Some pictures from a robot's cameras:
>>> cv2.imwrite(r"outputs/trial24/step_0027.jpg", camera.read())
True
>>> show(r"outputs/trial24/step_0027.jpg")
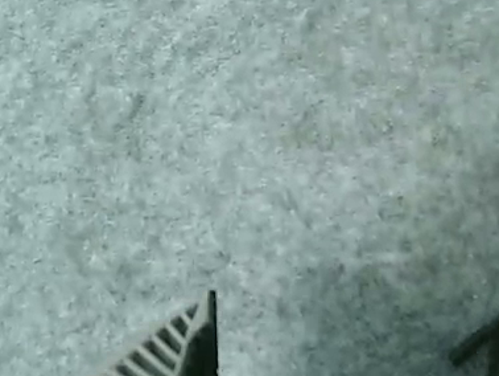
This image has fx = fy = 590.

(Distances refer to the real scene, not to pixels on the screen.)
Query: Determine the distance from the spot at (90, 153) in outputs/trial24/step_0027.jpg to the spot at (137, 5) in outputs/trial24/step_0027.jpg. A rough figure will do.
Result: Around 6 centimetres.
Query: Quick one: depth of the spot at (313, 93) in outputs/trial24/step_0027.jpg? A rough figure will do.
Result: Around 18 centimetres.
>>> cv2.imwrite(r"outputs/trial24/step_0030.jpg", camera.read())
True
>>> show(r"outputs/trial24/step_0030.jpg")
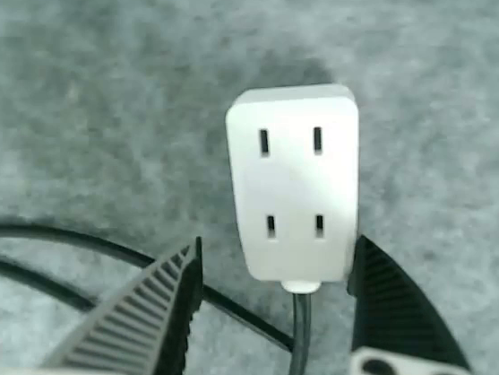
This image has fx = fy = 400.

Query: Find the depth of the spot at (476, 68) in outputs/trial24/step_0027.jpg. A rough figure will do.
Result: Around 17 centimetres.
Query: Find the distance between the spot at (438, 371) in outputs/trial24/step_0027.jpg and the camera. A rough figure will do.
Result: Around 14 centimetres.
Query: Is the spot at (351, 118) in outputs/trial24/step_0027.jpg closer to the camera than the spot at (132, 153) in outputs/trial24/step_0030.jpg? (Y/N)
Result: N.
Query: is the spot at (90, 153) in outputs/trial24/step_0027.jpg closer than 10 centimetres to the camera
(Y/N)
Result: N.
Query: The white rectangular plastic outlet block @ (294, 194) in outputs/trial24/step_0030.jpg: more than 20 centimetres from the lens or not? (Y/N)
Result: N.
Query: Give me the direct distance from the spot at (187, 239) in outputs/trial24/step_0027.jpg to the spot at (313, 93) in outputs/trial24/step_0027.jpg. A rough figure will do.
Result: Around 6 centimetres.
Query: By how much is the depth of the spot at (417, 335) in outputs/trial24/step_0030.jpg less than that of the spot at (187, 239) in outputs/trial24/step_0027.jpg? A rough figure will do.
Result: 9 centimetres.
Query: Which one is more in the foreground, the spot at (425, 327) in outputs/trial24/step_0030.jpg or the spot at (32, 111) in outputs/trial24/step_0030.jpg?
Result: The spot at (425, 327) in outputs/trial24/step_0030.jpg.
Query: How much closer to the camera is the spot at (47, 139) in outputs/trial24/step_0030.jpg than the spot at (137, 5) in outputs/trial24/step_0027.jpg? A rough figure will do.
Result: 10 centimetres.
